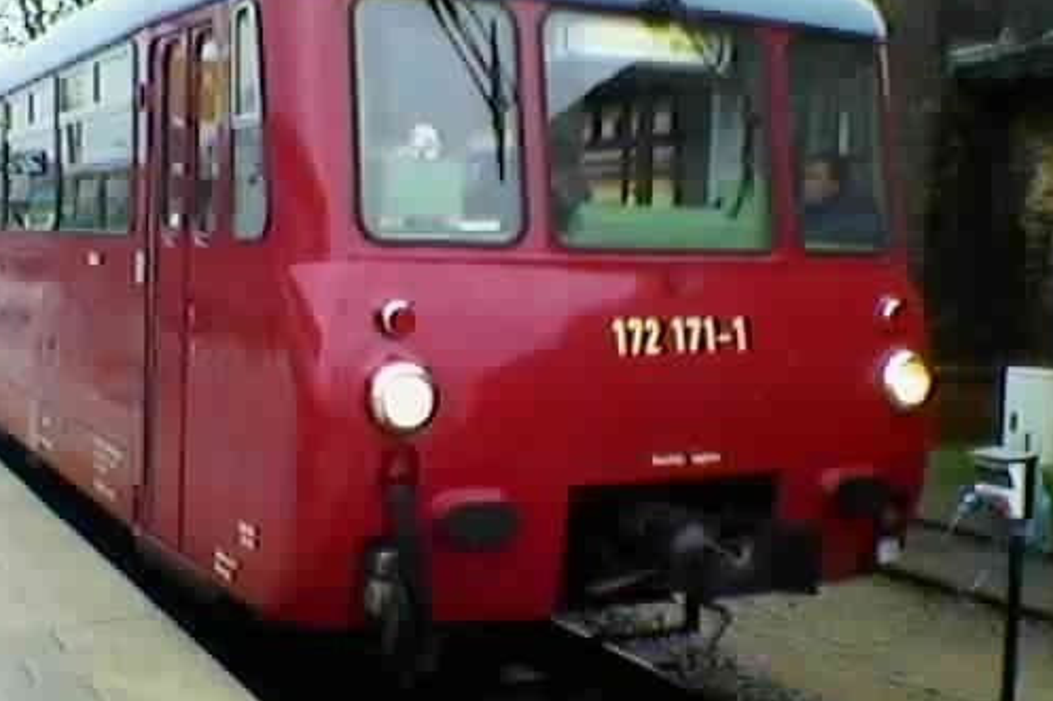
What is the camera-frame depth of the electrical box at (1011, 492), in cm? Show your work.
Opposite edges: (1010, 448), (1010, 520)
True size across the view ≈ 30.0 cm
Size in the image = 520 - 448 = 72 px
Focal length ≈ 1480 px
Depth = focal length × true size / size in the image = 1480 × 30.0 / 72 = 616.7 cm
